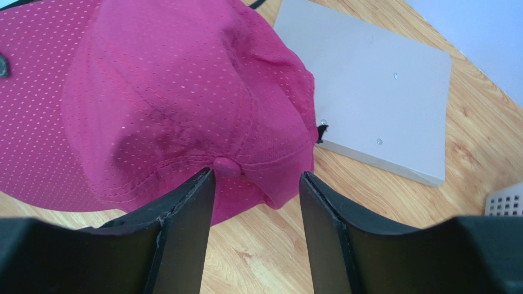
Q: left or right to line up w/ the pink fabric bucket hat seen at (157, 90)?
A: left
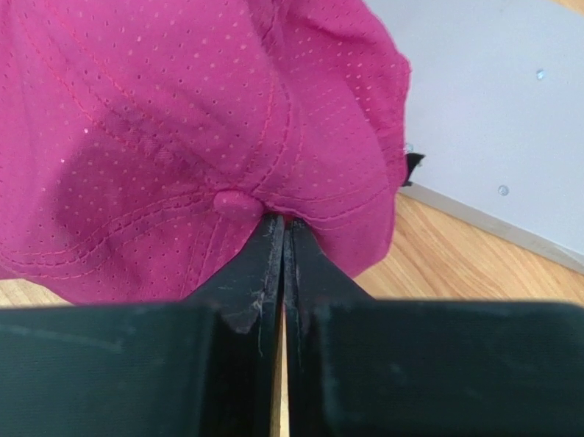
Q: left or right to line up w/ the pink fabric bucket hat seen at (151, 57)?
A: left
